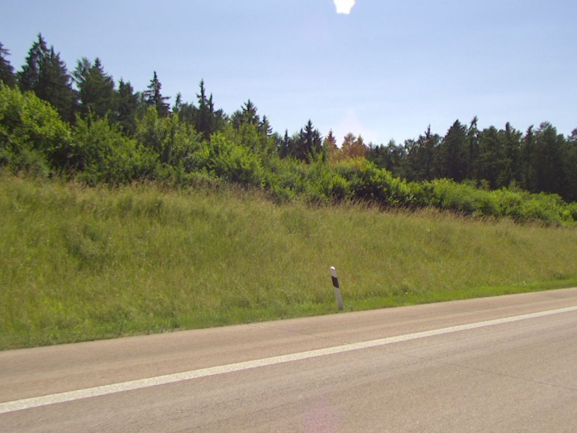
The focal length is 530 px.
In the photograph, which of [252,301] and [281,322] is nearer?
[281,322]

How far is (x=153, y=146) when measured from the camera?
2258 cm

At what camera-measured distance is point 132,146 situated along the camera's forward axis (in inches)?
826

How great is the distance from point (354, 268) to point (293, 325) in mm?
8275

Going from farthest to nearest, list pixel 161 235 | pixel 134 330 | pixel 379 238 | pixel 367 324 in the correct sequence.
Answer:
1. pixel 379 238
2. pixel 161 235
3. pixel 367 324
4. pixel 134 330

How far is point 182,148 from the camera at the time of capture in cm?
2328

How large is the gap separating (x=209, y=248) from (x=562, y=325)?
982 centimetres

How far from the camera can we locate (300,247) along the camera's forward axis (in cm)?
1749

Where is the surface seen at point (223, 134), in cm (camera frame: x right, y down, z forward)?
(-330, -395, 2684)

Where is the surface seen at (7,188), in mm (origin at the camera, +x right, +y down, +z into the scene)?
(-7699, -713, 14536)

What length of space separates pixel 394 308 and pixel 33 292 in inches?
311

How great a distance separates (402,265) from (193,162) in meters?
10.7

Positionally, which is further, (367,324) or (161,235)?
(161,235)

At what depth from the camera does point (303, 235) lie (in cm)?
1890

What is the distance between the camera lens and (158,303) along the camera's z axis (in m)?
11.9

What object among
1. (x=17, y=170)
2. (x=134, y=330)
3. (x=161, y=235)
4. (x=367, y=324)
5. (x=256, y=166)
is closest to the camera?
(x=134, y=330)

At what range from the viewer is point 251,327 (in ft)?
30.2

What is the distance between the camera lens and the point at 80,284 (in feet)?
39.4

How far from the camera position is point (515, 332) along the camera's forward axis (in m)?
8.75

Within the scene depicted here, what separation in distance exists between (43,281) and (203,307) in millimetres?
3524

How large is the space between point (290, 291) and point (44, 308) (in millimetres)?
6205

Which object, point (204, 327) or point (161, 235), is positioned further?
point (161, 235)

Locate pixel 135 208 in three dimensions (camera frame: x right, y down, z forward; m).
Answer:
(-4.75, -0.25, 16.45)
